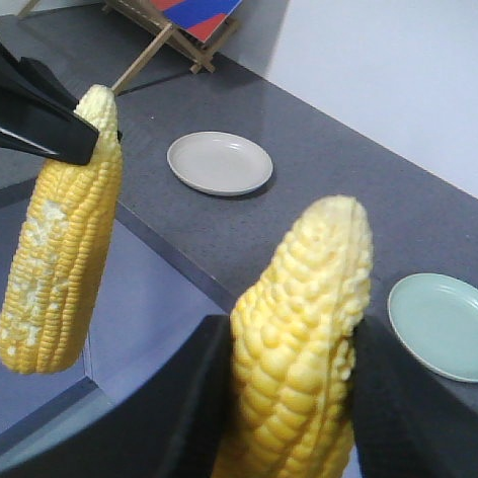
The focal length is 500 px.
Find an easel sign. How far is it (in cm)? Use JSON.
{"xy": [200, 17], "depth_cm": 106.7}
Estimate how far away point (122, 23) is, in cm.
138.5
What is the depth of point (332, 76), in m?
1.179
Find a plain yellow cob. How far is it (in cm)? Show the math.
Location: (58, 262)
Opposite edges: (31, 372), (102, 86)
Apparent span = √((102 - 31)² + (372 - 86)²) = 295 px
True span ≈ 17.5 cm
Distance from the camera = focal length × true span / apparent span = 500 × 17.5 / 295 = 29.7 cm
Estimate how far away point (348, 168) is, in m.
1.063
